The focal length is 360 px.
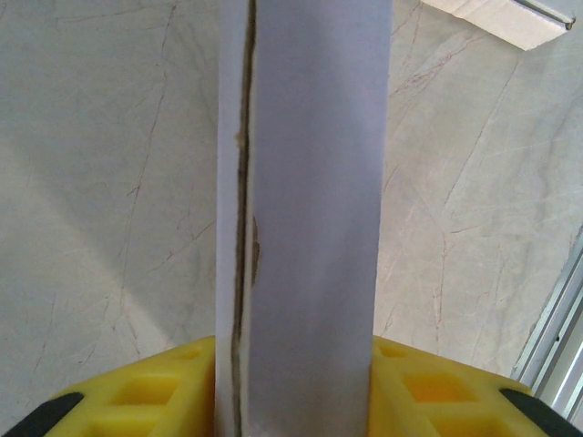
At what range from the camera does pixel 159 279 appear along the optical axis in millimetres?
192

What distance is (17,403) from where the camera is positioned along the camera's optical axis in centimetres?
18.5

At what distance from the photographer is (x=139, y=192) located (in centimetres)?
18.8

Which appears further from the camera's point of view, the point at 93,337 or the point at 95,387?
the point at 93,337

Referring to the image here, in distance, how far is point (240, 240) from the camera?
0.065 meters

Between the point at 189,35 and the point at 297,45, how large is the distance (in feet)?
0.497

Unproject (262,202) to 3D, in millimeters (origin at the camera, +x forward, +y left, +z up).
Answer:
(63, 4, 3)

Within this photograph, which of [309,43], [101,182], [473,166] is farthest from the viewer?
[473,166]

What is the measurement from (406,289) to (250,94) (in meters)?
0.180

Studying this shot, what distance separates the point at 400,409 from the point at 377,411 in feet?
0.042

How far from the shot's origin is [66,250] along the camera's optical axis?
0.185 m

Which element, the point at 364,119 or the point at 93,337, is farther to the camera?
the point at 93,337

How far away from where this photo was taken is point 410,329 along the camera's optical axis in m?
0.214

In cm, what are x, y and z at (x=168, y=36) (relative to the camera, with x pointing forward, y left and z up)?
(18.6, 6.2, 9.6)

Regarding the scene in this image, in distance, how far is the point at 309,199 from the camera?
0.064 meters

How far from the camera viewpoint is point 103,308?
189 millimetres

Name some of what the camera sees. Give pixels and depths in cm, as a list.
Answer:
- box (306, 183): 6.4 cm

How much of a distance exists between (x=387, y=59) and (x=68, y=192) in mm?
177
